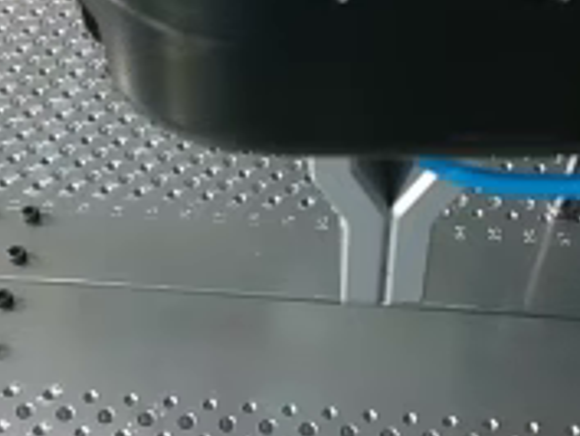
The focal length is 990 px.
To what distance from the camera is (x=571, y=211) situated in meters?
0.58

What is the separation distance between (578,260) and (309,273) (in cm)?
15.2

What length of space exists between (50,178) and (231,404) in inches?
7.52

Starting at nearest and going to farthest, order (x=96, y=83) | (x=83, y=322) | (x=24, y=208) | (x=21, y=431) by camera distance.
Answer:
1. (x=21, y=431)
2. (x=83, y=322)
3. (x=24, y=208)
4. (x=96, y=83)

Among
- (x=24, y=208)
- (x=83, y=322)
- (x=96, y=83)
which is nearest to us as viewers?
(x=83, y=322)

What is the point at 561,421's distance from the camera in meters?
0.49

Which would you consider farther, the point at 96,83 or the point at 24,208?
the point at 96,83

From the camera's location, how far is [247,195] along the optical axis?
23.19 inches

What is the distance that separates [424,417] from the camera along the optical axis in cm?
49.3

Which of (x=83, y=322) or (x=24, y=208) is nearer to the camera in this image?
(x=83, y=322)

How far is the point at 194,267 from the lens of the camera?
554mm

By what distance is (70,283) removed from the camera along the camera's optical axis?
0.55 metres

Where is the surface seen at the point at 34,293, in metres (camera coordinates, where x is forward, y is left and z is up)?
(0.541, 0.138, -0.041)

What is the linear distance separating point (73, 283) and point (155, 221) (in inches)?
2.38

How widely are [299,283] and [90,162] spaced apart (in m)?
0.16

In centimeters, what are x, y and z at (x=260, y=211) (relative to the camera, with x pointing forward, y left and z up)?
(58.1, 1.7, 0.4)

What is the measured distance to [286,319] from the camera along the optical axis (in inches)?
20.91

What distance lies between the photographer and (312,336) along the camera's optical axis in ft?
1.72

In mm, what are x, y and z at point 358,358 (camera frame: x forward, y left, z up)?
(515, -36, -73)

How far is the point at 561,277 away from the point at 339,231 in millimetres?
127

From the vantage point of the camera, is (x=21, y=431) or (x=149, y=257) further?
(x=149, y=257)

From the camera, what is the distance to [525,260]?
21.99 inches

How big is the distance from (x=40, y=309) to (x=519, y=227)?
0.893 feet
